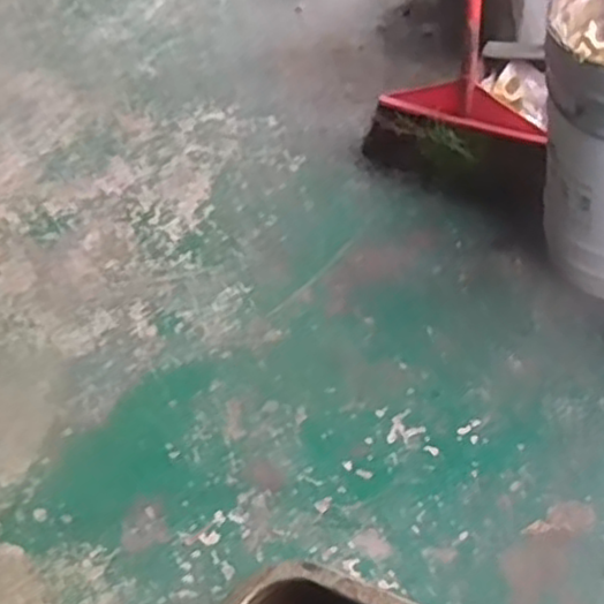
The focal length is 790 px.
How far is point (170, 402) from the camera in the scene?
1082mm

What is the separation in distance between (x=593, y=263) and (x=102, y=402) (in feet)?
2.19

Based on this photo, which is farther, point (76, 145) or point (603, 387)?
point (76, 145)

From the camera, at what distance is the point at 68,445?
3.524ft

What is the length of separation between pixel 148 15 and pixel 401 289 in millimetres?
1001

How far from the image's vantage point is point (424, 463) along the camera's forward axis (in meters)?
0.91

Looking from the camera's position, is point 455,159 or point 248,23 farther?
point 248,23

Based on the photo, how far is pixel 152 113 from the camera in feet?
5.24

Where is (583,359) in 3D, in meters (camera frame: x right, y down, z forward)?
(0.361, 0.072, 0.973)

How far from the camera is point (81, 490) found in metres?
1.02

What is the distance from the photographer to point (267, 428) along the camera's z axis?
3.335ft

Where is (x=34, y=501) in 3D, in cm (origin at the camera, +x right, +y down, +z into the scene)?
(-32.2, 25.3, 103.0)

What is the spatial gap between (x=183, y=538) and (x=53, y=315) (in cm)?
46.7

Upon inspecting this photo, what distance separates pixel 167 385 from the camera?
43.56 inches

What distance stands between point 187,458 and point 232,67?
89.6 centimetres

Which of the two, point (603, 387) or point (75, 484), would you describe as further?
point (75, 484)

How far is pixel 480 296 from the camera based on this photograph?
1081 millimetres

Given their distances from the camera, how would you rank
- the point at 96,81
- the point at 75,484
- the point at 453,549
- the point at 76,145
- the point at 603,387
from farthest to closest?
the point at 96,81
the point at 76,145
the point at 75,484
the point at 603,387
the point at 453,549

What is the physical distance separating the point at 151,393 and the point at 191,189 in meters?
0.44

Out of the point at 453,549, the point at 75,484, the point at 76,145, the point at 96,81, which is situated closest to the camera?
the point at 453,549

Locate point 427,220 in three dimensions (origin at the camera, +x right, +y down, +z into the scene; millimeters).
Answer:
(191, -117, 1205)

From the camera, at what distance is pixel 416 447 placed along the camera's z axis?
0.93m

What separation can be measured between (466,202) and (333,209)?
0.689ft
